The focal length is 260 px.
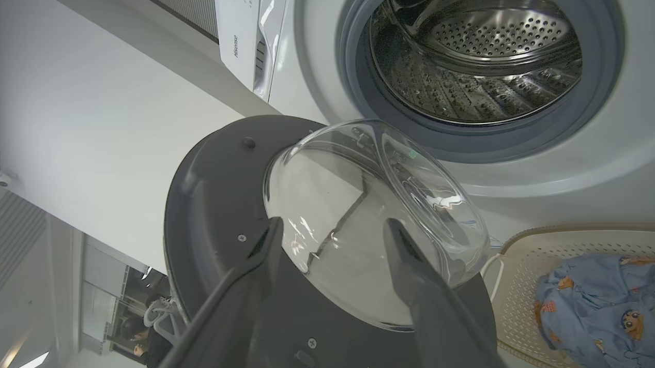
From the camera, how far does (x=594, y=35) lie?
0.194 metres

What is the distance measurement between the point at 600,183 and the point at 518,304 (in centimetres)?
26.8

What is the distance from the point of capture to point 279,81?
446 millimetres

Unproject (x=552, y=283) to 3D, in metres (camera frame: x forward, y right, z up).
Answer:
(0.423, 0.388, -0.171)

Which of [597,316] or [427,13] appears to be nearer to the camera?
[597,316]

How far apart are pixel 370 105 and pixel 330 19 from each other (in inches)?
5.34

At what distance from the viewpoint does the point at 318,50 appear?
1.210 ft

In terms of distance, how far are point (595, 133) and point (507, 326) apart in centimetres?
34.2

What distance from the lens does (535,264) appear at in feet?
1.540

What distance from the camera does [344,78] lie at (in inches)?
14.91

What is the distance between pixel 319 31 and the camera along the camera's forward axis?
34.0 cm

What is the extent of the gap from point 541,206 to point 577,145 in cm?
13.7

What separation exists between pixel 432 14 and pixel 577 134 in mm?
343

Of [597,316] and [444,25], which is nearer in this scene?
[597,316]

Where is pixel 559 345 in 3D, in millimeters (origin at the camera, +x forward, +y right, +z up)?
(376, 360, -252)

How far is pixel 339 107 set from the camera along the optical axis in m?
0.441

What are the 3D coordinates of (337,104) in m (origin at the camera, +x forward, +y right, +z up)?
(0.436, 0.018, 0.137)

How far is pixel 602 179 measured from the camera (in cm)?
30.1

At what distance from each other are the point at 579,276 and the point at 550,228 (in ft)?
0.269

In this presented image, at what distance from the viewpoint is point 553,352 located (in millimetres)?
384
